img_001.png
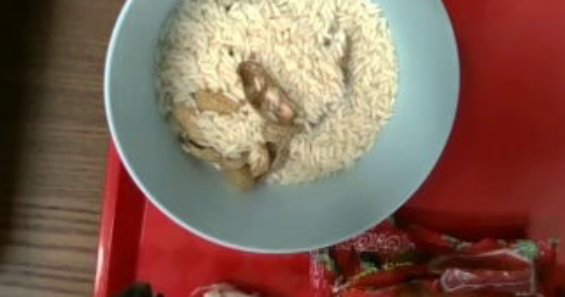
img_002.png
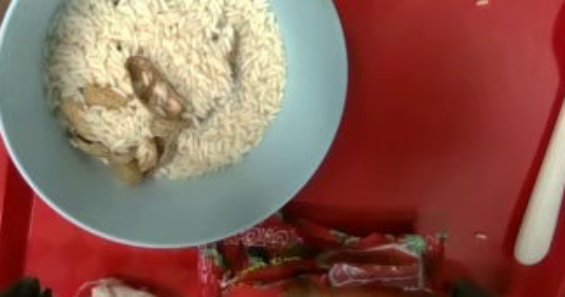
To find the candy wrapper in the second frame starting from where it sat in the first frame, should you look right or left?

left

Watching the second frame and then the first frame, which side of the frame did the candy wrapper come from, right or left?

left

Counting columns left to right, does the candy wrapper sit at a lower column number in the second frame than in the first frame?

yes

